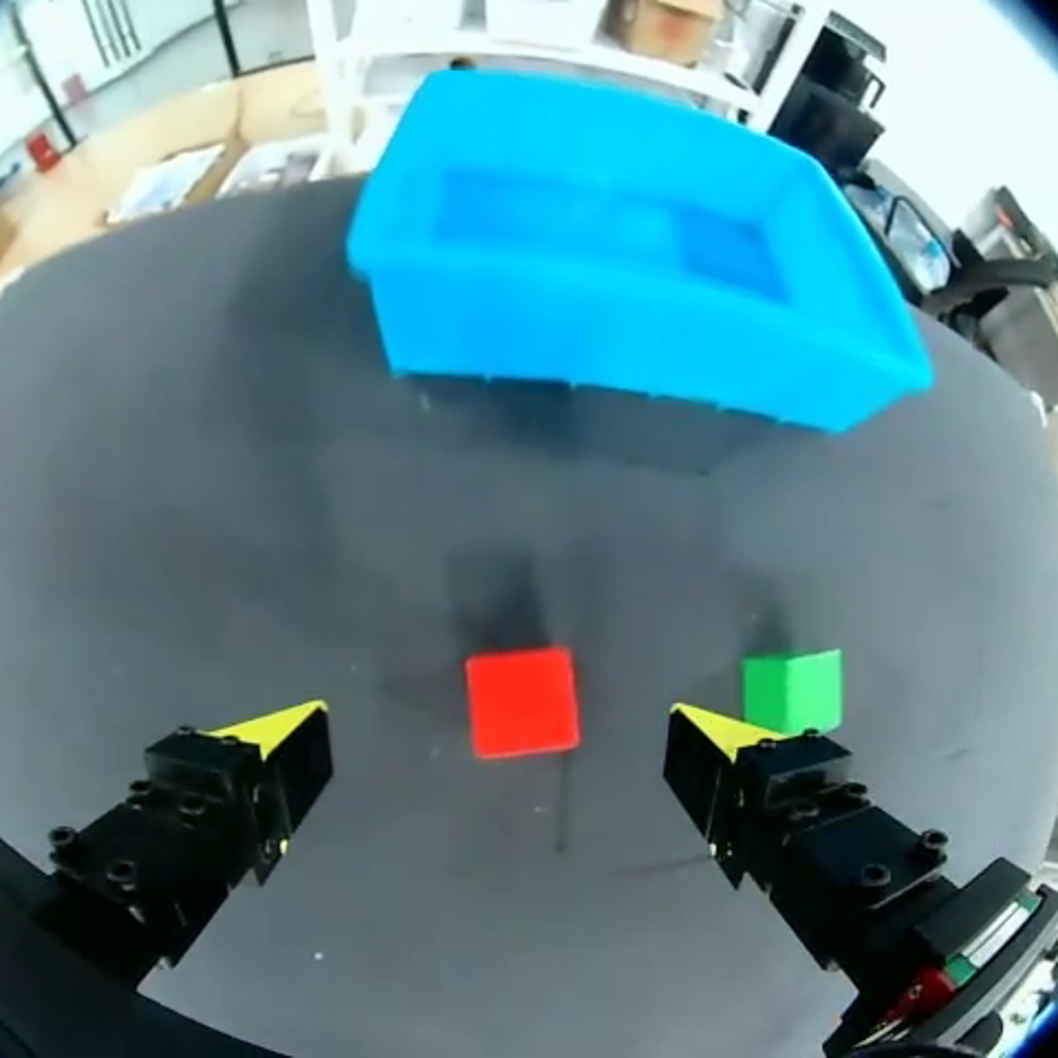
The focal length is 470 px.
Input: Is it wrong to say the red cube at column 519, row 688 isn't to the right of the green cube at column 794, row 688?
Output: no
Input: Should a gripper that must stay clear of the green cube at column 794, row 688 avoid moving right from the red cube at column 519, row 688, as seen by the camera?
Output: yes
